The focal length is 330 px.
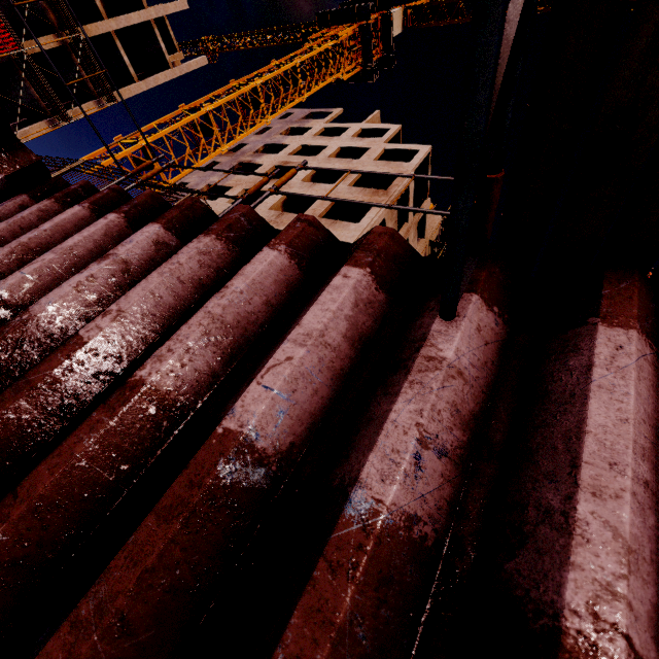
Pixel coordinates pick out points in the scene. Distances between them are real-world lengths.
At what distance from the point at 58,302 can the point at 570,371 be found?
2407mm

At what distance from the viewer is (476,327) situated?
1.25 meters

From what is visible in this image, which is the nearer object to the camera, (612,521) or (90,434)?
(612,521)

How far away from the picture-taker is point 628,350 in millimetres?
1043

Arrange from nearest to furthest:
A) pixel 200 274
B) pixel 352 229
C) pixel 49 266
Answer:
1. pixel 200 274
2. pixel 49 266
3. pixel 352 229

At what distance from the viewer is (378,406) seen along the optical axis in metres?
1.12

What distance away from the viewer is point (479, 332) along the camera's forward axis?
1247 millimetres

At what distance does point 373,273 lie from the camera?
155cm

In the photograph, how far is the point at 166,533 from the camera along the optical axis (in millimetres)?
918

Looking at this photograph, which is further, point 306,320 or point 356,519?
point 306,320

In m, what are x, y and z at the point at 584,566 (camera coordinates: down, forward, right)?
(0.52, 0.73, 0.56)

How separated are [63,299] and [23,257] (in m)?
0.96

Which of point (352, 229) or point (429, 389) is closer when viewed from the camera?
point (429, 389)

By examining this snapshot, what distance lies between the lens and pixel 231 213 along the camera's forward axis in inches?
83.4

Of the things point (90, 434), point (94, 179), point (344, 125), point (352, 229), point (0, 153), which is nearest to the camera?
point (90, 434)

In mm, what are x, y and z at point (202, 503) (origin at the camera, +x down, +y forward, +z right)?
(512, 972, -375)

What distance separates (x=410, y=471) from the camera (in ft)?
3.06

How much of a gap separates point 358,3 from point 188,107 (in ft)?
79.5

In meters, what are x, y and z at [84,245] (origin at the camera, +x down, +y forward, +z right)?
(-0.57, 2.25, -1.67)

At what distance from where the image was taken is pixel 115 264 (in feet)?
6.55

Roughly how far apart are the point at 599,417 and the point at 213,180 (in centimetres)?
3082

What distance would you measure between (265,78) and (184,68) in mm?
13617

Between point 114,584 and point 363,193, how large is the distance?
22923 mm
